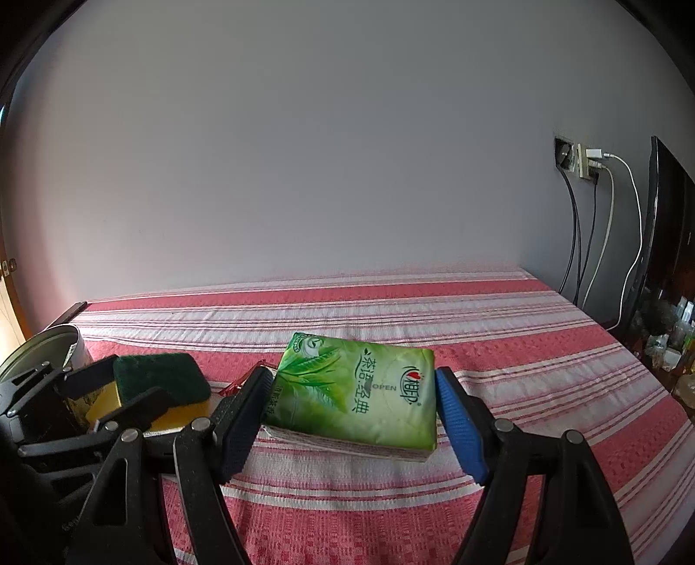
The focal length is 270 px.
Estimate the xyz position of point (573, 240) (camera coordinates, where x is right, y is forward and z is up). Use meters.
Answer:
(0.522, 0.450, 0.107)

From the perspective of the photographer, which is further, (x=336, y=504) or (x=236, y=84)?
(x=236, y=84)

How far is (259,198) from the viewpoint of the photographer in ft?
1.393

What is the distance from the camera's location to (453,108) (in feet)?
1.225

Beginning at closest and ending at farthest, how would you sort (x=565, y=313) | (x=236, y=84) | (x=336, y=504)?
1. (x=336, y=504)
2. (x=565, y=313)
3. (x=236, y=84)

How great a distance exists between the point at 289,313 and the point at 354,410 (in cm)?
27.8

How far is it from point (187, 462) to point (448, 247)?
0.493 metres

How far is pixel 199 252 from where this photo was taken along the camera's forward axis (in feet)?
1.489

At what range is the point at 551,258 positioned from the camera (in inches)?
19.05

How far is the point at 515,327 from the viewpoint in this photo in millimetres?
287

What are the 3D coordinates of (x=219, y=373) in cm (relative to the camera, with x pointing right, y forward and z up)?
(-13.3, 24.3, -9.2)

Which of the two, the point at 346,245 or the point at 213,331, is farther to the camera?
the point at 346,245

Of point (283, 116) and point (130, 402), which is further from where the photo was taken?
point (283, 116)

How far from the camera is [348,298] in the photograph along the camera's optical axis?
1.289ft

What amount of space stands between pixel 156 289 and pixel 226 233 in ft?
0.739

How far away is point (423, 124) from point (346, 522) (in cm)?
51.1

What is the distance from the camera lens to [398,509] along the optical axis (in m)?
0.115

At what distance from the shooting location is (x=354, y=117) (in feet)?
1.246

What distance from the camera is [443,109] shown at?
37.4 cm

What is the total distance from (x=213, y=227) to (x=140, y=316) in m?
0.213

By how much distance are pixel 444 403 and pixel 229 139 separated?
477 mm

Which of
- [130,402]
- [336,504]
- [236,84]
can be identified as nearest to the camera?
[130,402]

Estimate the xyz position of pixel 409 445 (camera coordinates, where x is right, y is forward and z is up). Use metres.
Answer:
(0.023, 0.082, -0.059)
